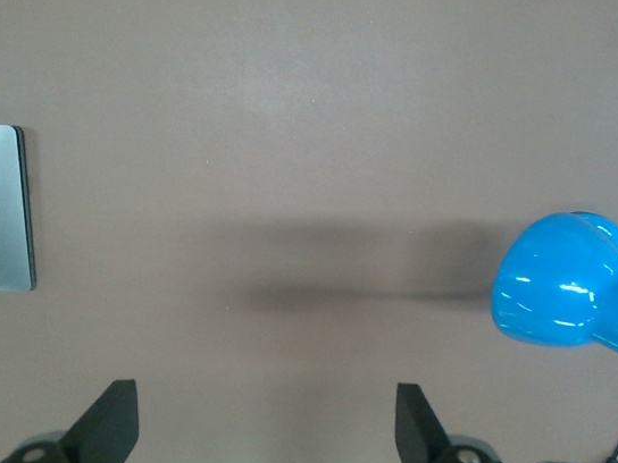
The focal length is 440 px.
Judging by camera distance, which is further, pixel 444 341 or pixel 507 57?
pixel 444 341

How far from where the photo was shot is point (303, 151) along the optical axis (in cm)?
53.8

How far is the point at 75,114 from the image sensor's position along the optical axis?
1.726ft

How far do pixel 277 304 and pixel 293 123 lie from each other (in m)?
0.233

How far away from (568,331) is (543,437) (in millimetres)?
386

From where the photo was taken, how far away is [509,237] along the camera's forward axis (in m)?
0.563

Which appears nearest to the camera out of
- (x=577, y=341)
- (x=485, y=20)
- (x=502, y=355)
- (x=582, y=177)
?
(x=577, y=341)

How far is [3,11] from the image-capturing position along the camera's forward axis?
50.3cm

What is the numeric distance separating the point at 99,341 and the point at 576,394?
658 millimetres

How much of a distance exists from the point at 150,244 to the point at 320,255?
21.9 centimetres

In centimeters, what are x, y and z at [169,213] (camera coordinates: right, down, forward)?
(-17.6, -2.2, 55.2)

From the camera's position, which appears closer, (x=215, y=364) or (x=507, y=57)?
(x=507, y=57)

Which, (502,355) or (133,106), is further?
(502,355)

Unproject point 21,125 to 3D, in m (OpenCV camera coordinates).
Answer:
(-0.354, -0.130, 0.528)

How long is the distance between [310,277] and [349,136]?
18.4cm

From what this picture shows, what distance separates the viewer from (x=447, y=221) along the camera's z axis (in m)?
0.558

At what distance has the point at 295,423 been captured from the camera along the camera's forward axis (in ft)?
2.013

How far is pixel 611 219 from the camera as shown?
56.0cm

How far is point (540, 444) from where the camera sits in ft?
2.045

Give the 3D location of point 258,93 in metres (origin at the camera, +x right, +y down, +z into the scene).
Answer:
(-0.061, -0.165, 0.524)

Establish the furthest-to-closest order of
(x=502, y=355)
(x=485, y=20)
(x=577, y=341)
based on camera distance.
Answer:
(x=502, y=355) → (x=485, y=20) → (x=577, y=341)

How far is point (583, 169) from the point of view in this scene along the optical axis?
546 mm

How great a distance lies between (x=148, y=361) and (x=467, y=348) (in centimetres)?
43.3
